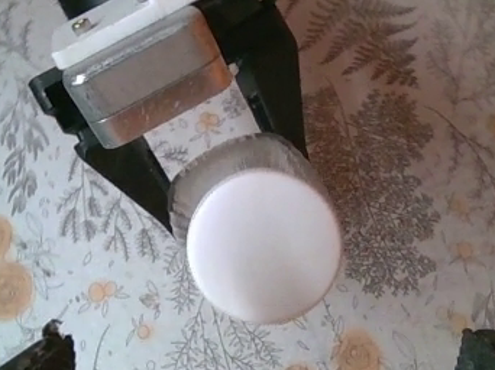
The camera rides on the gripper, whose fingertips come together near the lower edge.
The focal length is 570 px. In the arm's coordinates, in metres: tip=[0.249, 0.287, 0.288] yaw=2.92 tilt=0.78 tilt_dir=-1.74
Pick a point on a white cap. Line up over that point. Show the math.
White cap: at (264, 249)
Where the gripper would land: (289, 353)
Error right in the picture ≈ -0.003 m
Error up in the picture ≈ 0.025 m
Picture right, in the arm's axes = (cos(yaw), sin(yaw)) = (cos(2.92), sin(2.92)) = (-0.976, 0.220)
Picture up, in the arm's axes = (-sin(yaw), cos(yaw)) = (-0.220, -0.976)
Move = error right · picture right + error up · picture up = -0.003 · (-0.976, 0.220) + 0.025 · (-0.220, -0.976) = (-0.003, -0.025) m
Goal = tip + move = (0.249, 0.287) + (-0.003, -0.025) = (0.246, 0.262) m
Distance to move = √((-0.003)² + (-0.025)²) = 0.025 m
Lined up before moving (within 0.02 m)? 0.025 ≥ 0.02, so no
